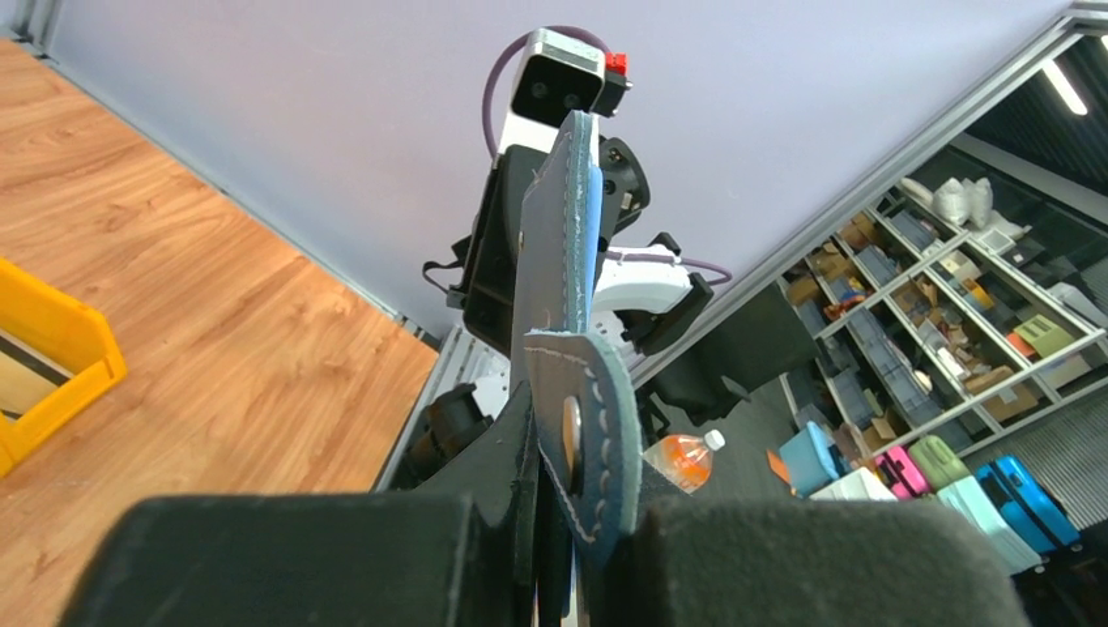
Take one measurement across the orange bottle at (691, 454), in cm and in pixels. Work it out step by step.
Real span ≈ 9.1 cm
Opposite edges: (669, 435), (711, 471)
Span in the image = √((711 − 669)² + (471 − 435)²) = 55 px
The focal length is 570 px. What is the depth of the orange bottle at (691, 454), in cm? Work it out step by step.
Depth = focal length × real span / span in the image = 570 × 9.1 / 55 = 94.3 cm
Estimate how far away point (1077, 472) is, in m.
3.736
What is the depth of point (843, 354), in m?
5.228
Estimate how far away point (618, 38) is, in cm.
74.3
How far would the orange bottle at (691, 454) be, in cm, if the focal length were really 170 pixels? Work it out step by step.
Depth = focal length × real span / span in the image = 170 × 9.1 / 55 = 28.1 cm
